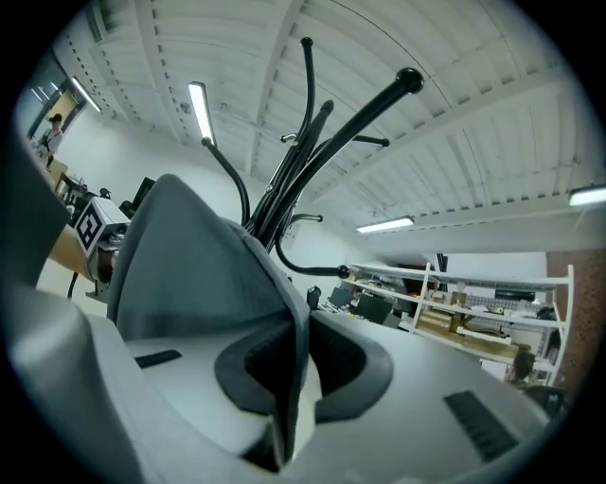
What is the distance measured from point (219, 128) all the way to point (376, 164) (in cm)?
249.0

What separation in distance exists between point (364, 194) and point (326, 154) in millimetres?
2545

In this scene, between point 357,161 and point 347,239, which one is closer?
point 357,161

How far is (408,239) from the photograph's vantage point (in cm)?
274.8

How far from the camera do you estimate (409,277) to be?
7.666 feet

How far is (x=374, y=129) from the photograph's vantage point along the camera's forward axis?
1.199 m

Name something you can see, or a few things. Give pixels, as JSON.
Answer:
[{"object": "garment", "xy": [190, 266]}]

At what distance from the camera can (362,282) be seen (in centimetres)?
302.2

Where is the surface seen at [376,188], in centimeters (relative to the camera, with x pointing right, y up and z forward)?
(115.9, 79.1, 206.2)

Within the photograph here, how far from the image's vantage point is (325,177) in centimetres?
233.5

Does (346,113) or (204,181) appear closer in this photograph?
(346,113)

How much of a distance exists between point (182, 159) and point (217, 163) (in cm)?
81.5

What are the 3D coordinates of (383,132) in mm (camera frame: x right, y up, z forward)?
(839, 1115, 1187)

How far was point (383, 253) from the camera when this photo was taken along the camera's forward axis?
12.163 ft

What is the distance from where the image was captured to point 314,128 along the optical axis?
22.5 cm

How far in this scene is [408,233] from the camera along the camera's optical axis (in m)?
2.753

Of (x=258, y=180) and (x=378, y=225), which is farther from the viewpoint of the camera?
(x=258, y=180)

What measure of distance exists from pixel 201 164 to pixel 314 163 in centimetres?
344.4
